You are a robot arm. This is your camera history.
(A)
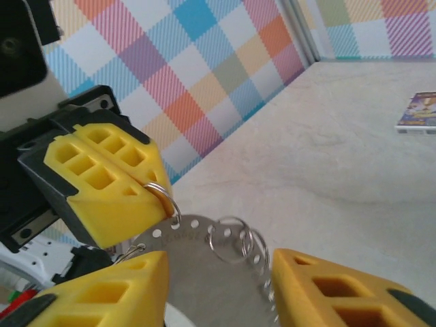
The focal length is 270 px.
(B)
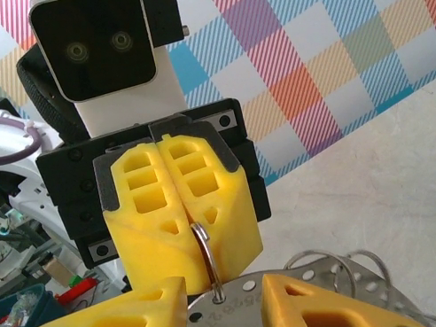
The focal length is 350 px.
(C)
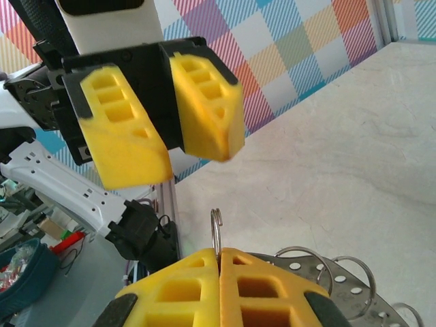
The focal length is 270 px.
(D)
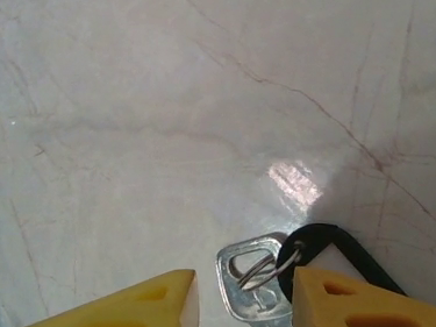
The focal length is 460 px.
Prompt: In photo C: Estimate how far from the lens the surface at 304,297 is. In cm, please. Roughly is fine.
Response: 6

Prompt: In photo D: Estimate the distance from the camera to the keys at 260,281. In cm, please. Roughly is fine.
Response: 12

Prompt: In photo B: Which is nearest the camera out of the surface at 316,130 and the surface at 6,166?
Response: surface at 6,166

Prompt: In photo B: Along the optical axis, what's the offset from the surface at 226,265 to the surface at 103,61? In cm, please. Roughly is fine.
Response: 4

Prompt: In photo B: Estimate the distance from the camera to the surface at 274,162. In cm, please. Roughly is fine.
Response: 79

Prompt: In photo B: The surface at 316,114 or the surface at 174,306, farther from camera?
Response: surface at 316,114

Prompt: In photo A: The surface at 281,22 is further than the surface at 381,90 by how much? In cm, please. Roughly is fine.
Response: 24

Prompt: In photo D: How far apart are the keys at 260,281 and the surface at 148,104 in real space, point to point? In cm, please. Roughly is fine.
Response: 6

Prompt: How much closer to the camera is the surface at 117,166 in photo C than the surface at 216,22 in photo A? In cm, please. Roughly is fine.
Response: 60

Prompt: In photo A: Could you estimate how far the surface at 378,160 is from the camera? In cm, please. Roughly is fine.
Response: 42

